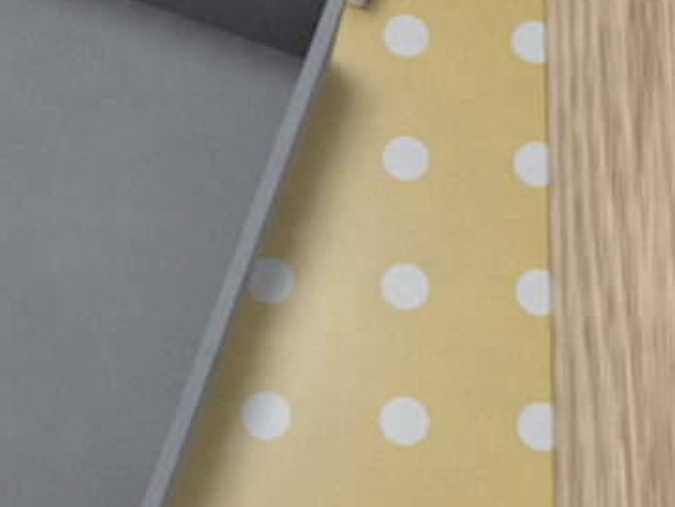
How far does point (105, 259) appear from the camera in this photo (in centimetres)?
49.2

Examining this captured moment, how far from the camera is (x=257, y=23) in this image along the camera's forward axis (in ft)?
1.658

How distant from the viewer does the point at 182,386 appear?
1.583ft

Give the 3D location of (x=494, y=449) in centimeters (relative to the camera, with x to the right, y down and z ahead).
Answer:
(5.8, 7.3, 49.3)

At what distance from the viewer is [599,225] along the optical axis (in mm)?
1196

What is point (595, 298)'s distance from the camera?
3.863 ft

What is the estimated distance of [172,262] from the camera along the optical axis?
0.494m

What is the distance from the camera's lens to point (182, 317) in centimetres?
48.9

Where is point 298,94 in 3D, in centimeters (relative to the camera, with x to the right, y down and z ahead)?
(-1.3, -5.3, 44.4)

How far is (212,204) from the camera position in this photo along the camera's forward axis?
1.647ft

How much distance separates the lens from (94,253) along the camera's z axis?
492 mm

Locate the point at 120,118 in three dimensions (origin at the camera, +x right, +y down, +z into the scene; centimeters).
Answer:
(-8.4, -5.2, 50.7)
